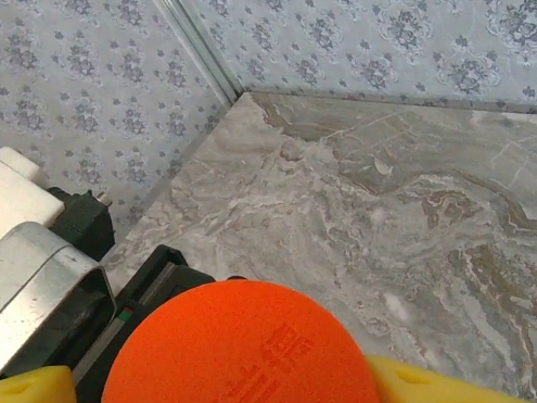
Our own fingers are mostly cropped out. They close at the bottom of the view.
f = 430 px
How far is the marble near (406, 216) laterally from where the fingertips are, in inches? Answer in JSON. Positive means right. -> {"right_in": 8.4}
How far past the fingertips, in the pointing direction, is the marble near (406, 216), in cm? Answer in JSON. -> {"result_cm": 33.8}
